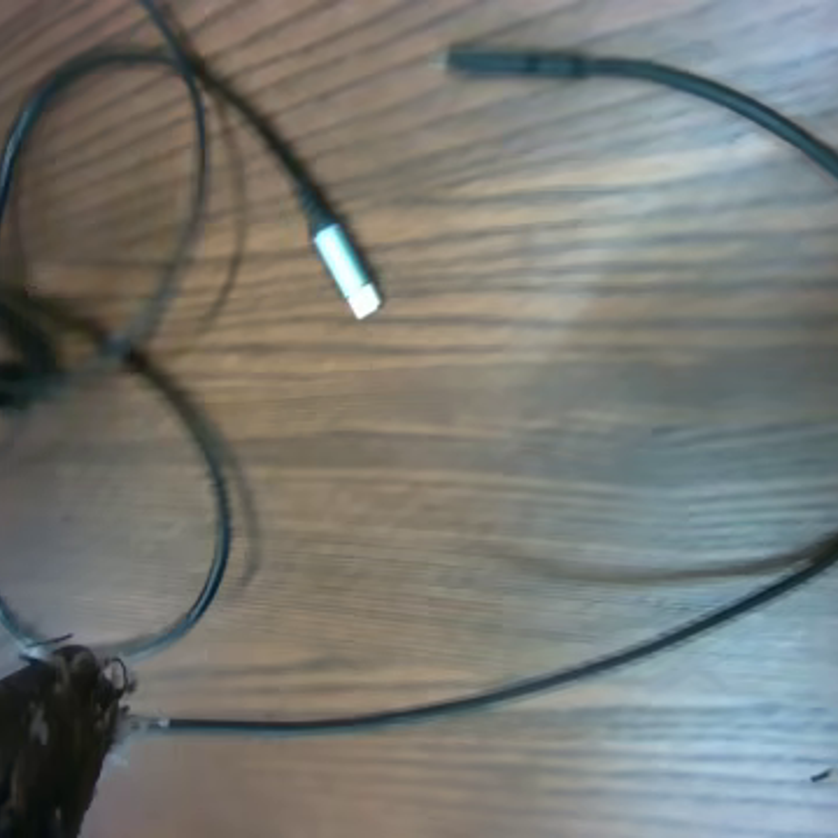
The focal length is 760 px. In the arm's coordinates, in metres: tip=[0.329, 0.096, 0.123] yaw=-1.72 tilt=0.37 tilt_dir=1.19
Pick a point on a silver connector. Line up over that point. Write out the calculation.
Silver connector: at (329, 240)
Spot straight below the gripper: (667, 393)
Error right in the picture ≈ -0.106 m
Error up in the picture ≈ 0.037 m
Picture right, in the arm's axes = (cos(yaw), sin(yaw)) = (cos(-1.72), sin(-1.72)) = (-0.149, -0.989)
Picture up, in the arm's axes = (-sin(yaw), cos(yaw)) = (0.989, -0.149)
Move = error right × picture right + error up × picture up = -0.106 × (-0.149, -0.989) + 0.037 × (0.989, -0.149) = (0.052, 0.099) m
Target = tip + move = (0.329, 0.096) + (0.052, 0.099) = (0.381, 0.195) m
Length of the move = √(0.052² + 0.099²) = 0.112 m
Lined up to begin with (within 0.02 m)? 0.112 ≥ 0.02, so no
